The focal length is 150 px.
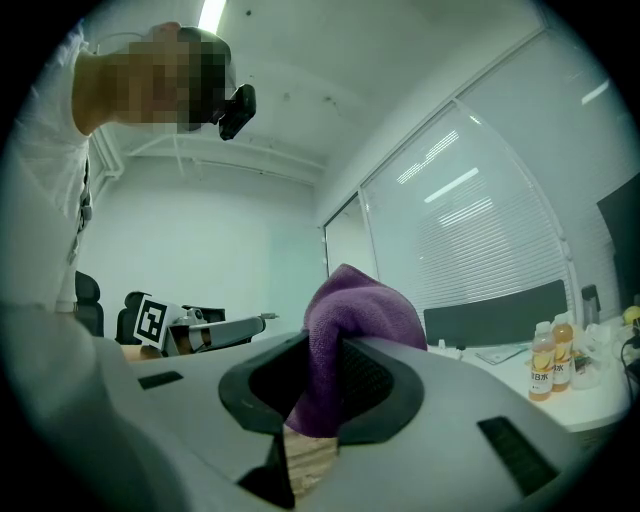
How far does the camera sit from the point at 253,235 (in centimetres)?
196.6

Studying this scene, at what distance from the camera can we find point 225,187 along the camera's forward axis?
6.594 feet

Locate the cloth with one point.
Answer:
(359, 310)

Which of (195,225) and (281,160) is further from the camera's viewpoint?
(281,160)

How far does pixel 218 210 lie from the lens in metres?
1.88

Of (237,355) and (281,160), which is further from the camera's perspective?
(281,160)

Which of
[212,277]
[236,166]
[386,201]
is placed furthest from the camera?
[236,166]

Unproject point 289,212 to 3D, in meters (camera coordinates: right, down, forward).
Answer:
(-0.487, -0.684, 2.265)

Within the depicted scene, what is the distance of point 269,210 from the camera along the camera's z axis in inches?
85.14

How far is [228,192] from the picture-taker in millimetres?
2007

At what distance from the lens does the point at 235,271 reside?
176.0 cm

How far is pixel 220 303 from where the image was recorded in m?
1.59

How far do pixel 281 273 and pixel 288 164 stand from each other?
188.2cm

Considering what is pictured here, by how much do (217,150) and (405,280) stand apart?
9.970 ft

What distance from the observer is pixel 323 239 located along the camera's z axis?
89.87 inches

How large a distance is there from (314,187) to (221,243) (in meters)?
1.85

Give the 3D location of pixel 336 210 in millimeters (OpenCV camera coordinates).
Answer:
(208, -621, 1978)

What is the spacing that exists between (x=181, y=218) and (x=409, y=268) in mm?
2749
